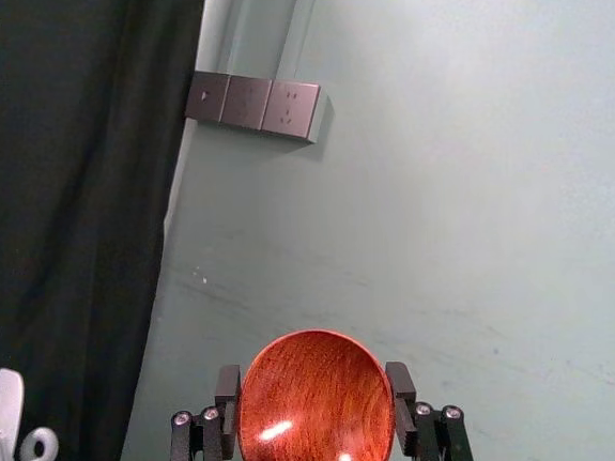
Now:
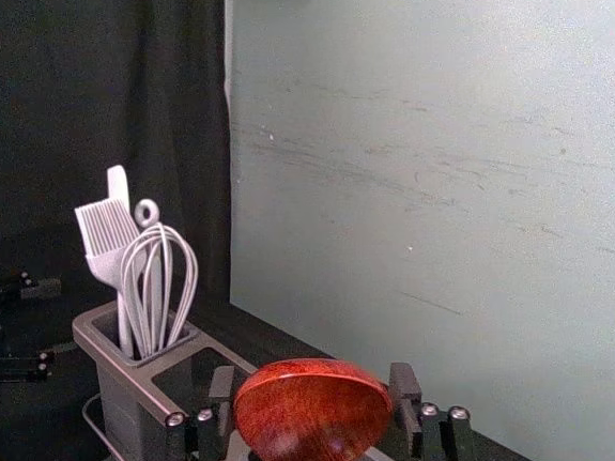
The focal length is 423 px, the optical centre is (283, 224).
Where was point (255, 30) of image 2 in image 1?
[206, 173]
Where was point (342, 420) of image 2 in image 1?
moved
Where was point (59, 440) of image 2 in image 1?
out of view
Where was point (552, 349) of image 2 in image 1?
out of view
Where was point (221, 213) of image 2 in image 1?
[133, 353]
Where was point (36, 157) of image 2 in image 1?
out of view
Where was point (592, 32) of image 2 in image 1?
[519, 247]
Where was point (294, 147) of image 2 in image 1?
[227, 295]
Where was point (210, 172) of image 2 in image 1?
[129, 306]
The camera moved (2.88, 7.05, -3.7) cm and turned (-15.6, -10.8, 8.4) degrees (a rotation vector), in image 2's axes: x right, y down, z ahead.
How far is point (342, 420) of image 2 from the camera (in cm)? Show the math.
Match in image 1: it moved, so can't triangulate
Depth ≈ 15.0 cm
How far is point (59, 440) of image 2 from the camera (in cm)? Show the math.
Match in image 1: out of view, so can't triangulate
Depth ≈ 38.0 cm
